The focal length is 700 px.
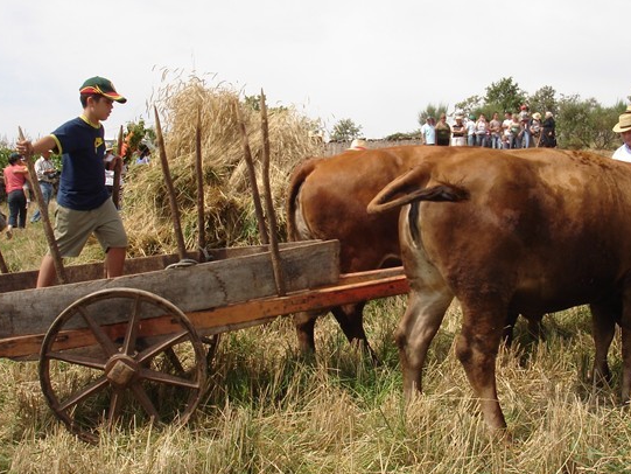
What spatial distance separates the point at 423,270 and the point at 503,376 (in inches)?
46.2

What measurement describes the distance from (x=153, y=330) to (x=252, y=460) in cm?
105

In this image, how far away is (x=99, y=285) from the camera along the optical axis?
4.29 metres

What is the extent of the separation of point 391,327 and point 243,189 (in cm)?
227

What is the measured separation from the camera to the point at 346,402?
4475 millimetres

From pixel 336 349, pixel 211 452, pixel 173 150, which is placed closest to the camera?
pixel 211 452

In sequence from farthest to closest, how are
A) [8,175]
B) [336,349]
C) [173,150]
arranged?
[8,175], [173,150], [336,349]

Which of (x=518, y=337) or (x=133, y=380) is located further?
(x=518, y=337)

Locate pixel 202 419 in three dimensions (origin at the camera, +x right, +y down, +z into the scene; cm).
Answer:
(-71, 116, 452)

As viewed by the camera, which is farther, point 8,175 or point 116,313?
point 8,175

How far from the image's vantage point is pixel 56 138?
4.81 m

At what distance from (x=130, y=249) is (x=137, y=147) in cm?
379

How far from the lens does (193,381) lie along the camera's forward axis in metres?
4.65

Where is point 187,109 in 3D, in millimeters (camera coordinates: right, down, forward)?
(-1383, -1383, 7710)

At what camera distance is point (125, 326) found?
175 inches

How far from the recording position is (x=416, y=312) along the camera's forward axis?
173 inches

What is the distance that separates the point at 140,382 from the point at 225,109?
396cm

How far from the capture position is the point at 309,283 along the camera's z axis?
15.4 feet

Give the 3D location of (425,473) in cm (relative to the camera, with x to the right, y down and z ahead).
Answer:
(57, 122, 362)

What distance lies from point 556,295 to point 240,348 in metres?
2.43

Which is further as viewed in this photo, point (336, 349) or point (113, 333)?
point (336, 349)

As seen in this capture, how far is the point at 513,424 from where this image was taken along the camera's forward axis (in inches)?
161

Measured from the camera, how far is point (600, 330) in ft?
15.7
